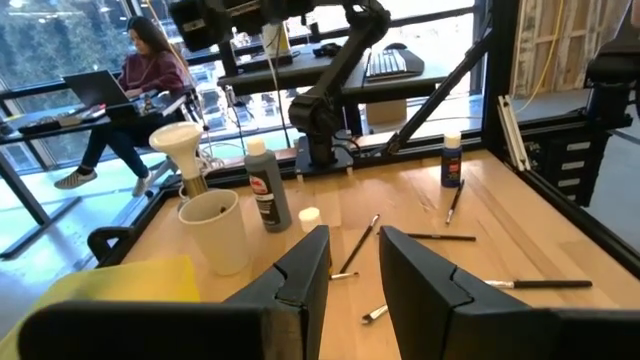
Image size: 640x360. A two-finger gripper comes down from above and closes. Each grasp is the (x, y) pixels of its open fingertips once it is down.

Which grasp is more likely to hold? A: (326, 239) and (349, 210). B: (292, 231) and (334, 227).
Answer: B

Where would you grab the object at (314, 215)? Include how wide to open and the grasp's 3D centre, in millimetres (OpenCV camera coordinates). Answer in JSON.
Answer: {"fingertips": [[291, 233], [334, 229]], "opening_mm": 58, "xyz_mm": [-13, 64, 429]}

